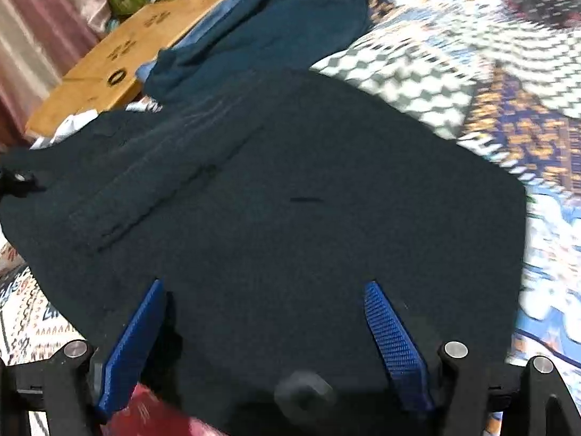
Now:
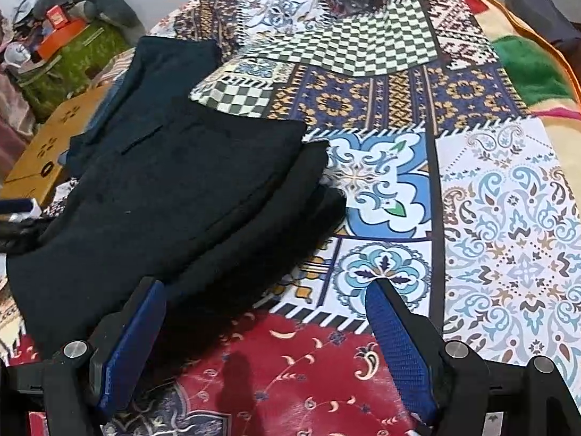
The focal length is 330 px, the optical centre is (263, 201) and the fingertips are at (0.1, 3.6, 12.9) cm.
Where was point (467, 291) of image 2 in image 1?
out of view
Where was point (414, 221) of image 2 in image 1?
out of view
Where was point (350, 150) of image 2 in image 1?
[559, 220]
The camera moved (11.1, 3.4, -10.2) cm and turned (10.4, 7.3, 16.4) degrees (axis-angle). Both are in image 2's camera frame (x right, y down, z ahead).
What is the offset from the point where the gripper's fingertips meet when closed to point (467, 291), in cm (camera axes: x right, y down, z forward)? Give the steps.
In image 1: out of view, so can't triangulate
Depth by eye ≈ 15.5 cm
Right of the camera ≈ 11.5 cm
Down from the camera ≈ 5.1 cm
Offset = (right, down, depth) − fingertips = (11.5, 5.1, 15.5) − (0.1, 3.6, 12.9) = (11.4, 1.5, 2.6) cm
Between the fingers? no
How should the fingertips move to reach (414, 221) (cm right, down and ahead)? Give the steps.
In image 1: out of view, so can't triangulate
Depth by eye ≈ 21.2 cm
Right of the camera ≈ 10.6 cm
Down from the camera ≈ 1.4 cm
Offset = (right, down, depth) − fingertips = (10.6, 1.4, 21.2) − (0.1, 3.6, 12.9) = (10.5, -2.2, 8.3) cm
Between the fingers? no
